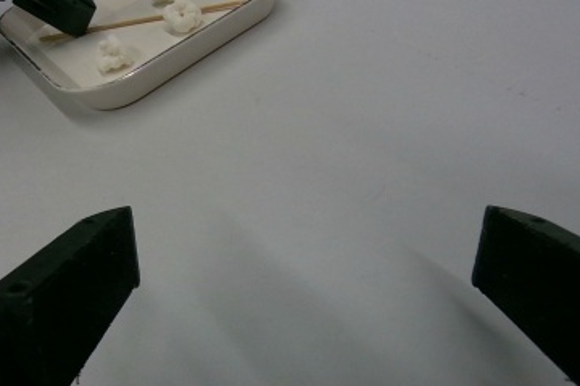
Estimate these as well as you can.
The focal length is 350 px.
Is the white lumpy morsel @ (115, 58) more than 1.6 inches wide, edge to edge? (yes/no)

No.

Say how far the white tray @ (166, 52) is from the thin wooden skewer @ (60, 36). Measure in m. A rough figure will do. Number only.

0.12

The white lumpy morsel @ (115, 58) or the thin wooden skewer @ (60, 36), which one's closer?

white lumpy morsel

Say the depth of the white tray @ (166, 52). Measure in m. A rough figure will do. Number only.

0.17

